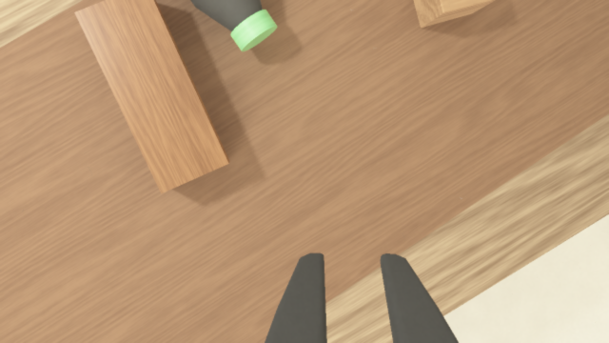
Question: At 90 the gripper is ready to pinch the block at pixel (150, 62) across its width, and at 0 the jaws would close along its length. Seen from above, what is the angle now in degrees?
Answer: 66 deg

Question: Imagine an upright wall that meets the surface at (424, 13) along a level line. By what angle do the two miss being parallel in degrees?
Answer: 0 deg

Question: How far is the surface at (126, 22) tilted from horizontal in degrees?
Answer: 0 deg

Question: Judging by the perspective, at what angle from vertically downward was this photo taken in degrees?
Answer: 8 deg

